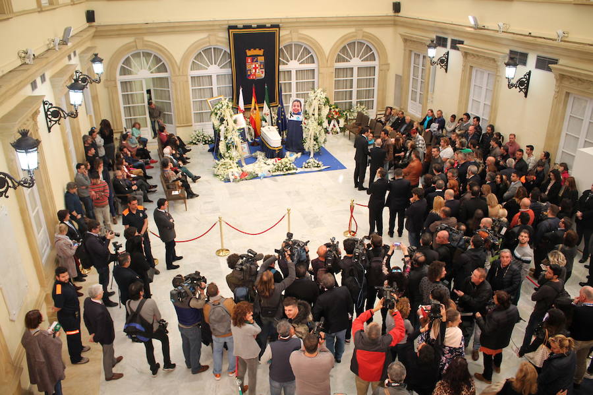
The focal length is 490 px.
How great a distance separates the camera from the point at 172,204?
12117mm

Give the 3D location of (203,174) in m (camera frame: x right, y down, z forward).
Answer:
(-2.67, -0.66, 14.02)

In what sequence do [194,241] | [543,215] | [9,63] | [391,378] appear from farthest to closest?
[194,241] > [543,215] > [9,63] > [391,378]

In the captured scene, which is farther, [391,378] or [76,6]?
[76,6]

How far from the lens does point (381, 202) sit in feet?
32.2

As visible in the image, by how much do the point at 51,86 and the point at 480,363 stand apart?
29.4ft

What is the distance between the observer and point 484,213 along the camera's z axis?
858 cm

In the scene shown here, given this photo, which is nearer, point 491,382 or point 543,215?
point 491,382

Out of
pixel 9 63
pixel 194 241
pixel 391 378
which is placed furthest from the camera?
pixel 194 241

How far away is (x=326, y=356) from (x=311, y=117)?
10.7 metres

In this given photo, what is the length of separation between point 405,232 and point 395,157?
10.2 ft

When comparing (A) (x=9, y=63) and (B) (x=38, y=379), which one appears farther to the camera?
(A) (x=9, y=63)

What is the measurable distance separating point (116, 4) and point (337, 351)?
13.3 meters

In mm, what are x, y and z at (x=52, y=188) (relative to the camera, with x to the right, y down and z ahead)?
(-4263, -150, 8492)

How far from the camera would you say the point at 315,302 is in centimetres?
633

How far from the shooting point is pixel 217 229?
10.8 meters

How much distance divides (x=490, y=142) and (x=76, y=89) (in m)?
9.51

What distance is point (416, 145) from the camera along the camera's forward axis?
12.4 m

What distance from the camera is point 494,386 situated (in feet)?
15.9

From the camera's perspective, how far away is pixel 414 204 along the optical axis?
8992 millimetres

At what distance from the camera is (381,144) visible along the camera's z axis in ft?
39.2

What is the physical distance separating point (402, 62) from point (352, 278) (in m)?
13.0

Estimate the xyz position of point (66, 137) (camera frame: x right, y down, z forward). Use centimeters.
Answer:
(-489, -128, 1035)
